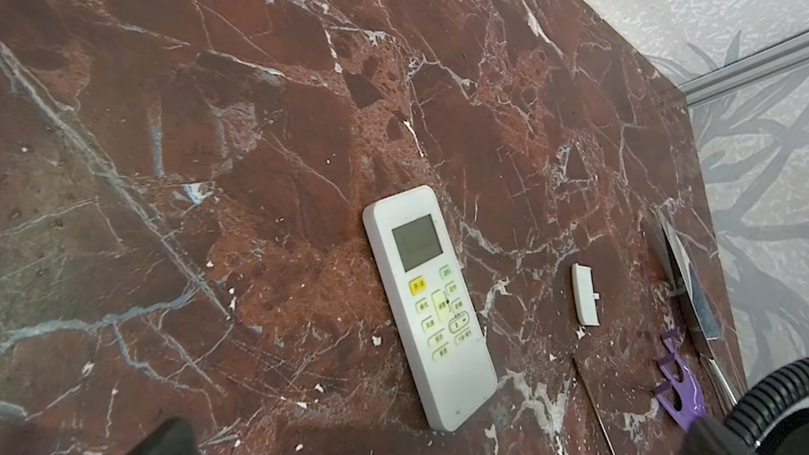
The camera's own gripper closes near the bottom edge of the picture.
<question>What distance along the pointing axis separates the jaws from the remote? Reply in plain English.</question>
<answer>About 16.0 cm, forward only.</answer>
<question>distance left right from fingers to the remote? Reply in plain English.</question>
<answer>Something like 0.6 cm right.</answer>
